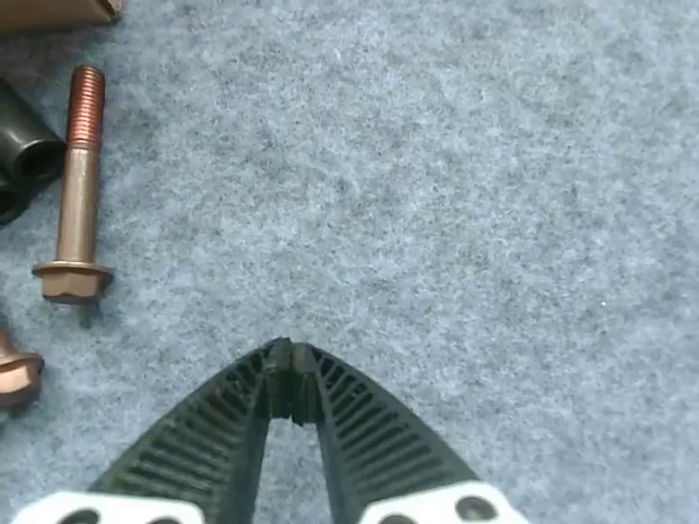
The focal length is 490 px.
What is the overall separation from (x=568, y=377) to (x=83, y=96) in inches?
6.39

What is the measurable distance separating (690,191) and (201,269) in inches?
5.51

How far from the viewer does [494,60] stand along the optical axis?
150 mm

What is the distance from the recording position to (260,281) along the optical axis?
145mm

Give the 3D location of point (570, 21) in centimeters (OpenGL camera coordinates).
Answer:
(6.8, 6.9, -14.9)

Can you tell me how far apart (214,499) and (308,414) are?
0.037 metres

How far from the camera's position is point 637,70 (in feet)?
0.476

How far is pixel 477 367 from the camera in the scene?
136mm

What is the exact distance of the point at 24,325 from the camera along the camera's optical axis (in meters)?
0.150

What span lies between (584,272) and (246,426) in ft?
0.323

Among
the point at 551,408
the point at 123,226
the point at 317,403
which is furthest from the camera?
the point at 123,226

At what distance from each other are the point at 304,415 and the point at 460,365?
0.048 m

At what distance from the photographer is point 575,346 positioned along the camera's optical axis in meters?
0.134

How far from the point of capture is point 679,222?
0.447ft

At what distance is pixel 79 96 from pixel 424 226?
0.112 meters

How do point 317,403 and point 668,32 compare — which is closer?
point 317,403

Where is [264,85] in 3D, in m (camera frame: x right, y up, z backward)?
(-0.024, 0.052, -0.155)

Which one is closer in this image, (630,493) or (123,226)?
(630,493)

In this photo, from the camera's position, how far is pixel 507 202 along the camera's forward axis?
0.142 metres

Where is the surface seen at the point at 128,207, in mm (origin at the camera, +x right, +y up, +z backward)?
(-66, 14, -153)

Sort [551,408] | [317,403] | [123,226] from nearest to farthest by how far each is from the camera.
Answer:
[317,403] < [551,408] < [123,226]

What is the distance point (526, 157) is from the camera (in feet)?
0.472

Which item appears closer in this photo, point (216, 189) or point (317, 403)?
point (317, 403)
